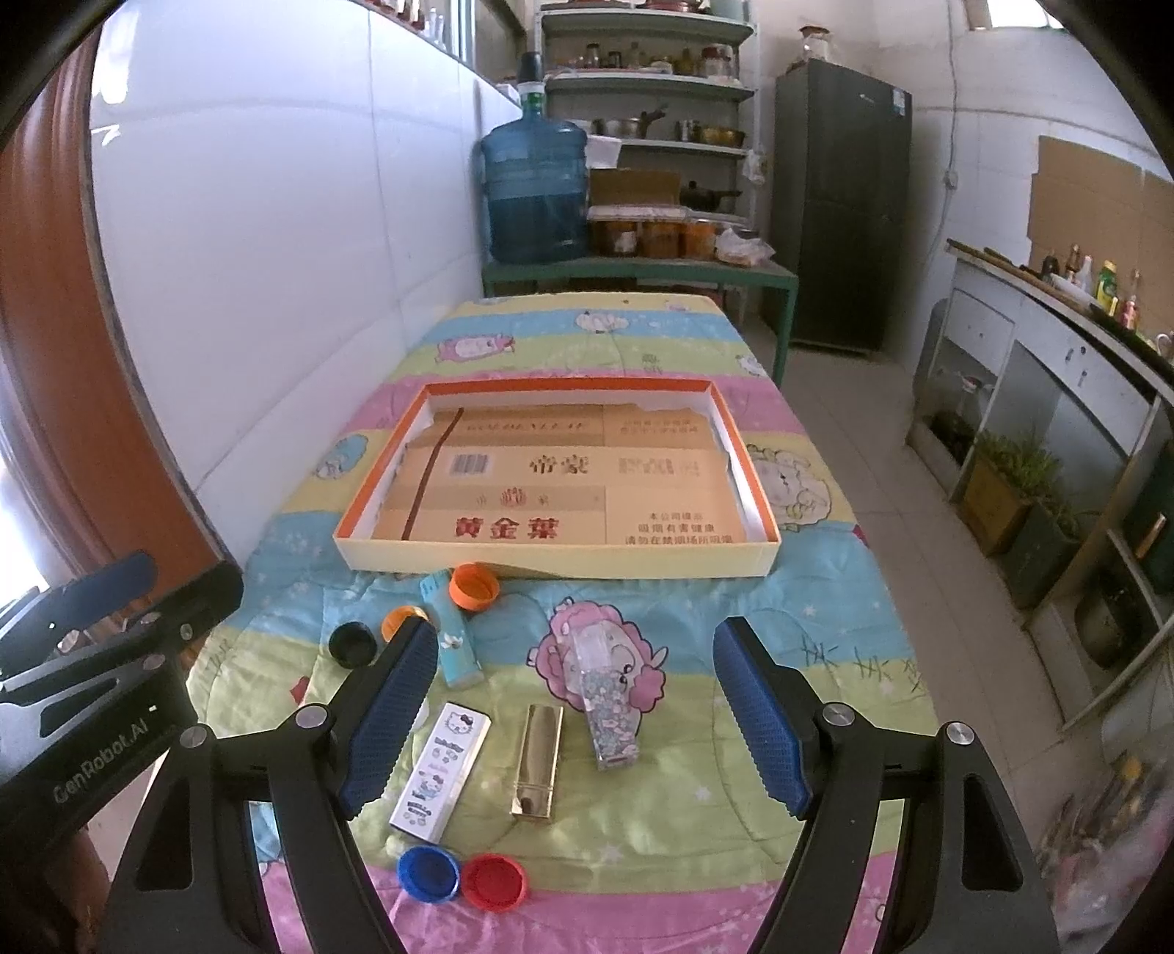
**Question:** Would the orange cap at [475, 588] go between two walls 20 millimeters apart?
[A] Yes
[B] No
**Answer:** B

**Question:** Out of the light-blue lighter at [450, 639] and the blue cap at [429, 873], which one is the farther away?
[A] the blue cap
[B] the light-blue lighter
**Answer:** B

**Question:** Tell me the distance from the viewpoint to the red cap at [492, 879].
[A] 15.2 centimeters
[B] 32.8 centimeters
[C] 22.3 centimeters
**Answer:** A

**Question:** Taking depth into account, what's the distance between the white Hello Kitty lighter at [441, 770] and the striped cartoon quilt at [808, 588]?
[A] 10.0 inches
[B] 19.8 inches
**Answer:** A

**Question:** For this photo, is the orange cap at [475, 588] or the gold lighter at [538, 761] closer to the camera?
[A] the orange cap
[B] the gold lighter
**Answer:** B

